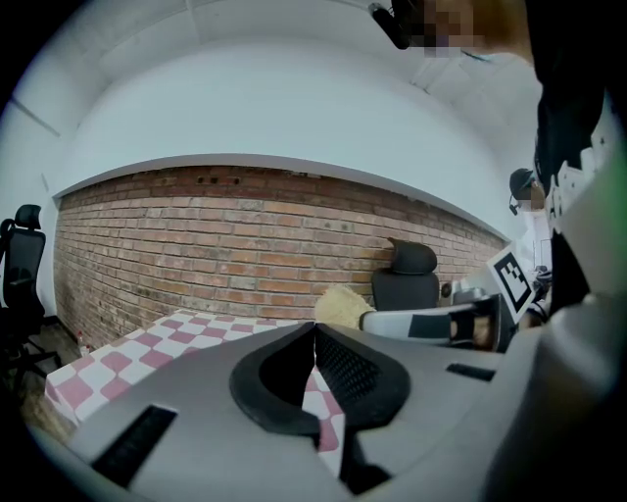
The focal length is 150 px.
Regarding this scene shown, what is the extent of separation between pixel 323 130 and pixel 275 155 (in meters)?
0.26

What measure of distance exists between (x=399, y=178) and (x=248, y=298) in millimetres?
894

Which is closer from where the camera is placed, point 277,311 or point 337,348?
point 337,348

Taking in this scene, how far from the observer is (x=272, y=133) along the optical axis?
1.699ft

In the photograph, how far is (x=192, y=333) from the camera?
0.38 metres

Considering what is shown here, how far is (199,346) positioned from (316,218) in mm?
660

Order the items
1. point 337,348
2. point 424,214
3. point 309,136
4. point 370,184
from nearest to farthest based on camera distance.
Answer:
1. point 337,348
2. point 309,136
3. point 370,184
4. point 424,214

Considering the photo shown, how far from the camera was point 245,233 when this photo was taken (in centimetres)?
61.4

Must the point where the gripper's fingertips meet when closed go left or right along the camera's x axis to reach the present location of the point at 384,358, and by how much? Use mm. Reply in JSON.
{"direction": "right", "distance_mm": 23}

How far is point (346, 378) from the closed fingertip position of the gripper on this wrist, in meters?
0.05

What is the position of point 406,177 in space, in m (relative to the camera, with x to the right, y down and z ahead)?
(0.465, -0.368, 0.625)

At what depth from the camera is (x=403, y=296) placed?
566 mm

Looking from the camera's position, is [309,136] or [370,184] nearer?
[309,136]

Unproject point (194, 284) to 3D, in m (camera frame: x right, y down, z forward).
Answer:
(-0.537, 0.152, 0.556)

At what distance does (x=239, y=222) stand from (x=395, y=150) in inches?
33.53

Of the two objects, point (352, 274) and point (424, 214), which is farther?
point (424, 214)

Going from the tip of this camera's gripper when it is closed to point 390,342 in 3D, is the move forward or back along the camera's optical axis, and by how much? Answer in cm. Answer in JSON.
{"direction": "back", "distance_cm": 4.2}

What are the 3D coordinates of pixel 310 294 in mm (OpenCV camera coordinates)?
(-14, 196, 648)

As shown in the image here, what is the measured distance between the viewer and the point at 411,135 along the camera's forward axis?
66.1 centimetres

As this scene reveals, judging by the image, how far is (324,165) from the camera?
0.56 metres

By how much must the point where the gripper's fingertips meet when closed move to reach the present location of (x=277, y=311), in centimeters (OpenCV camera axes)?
(-16.5, 21.3, 50.7)

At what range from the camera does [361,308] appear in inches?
5.24

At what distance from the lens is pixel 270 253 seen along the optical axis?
629mm

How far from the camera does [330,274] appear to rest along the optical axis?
2.207 ft

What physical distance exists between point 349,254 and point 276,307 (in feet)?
1.36

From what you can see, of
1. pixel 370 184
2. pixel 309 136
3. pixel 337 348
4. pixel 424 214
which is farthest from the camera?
pixel 424 214

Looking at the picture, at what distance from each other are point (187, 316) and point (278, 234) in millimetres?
537
